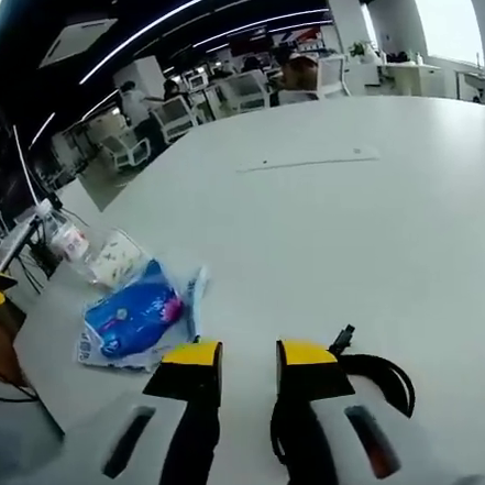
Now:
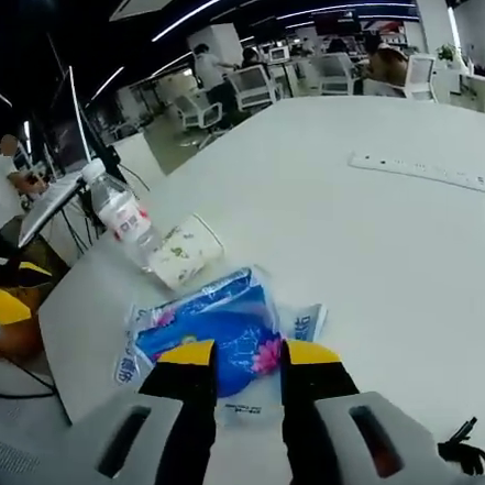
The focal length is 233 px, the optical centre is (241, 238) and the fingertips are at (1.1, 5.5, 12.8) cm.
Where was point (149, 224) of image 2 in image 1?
[87, 244]
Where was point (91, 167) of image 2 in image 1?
[41, 206]
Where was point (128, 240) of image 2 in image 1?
[74, 258]
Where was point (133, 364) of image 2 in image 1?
[89, 345]
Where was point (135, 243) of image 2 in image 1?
[81, 260]
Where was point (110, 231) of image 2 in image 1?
[60, 260]
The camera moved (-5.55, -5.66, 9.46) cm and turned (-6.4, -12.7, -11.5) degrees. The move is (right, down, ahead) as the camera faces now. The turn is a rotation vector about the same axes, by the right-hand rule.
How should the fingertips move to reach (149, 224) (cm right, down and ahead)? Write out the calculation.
In image 1: (87, 244)
Lens distortion: too large to triangulate
Depth by eye ~ 29.1 cm
Right of the camera ~ -12.3 cm
Down from the camera ~ -1.7 cm
From the fingertips = (right, down, depth) - fingertips = (-12.3, -1.7, 29.1) - (1.1, 5.5, 12.8) = (-13.4, -7.2, 16.3) cm
Between the fingers? no
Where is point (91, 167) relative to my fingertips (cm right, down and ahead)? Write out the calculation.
In image 1: (41, 206)
Lens distortion: too large to triangulate
Depth by eye ~ 22.2 cm
Right of the camera ~ -17.5 cm
Down from the camera ~ -8.2 cm
From the fingertips = (right, down, depth) - fingertips = (-17.5, -8.2, 22.2) - (1.1, 5.5, 12.8) = (-18.6, -13.7, 9.4) cm
Between the fingers? no
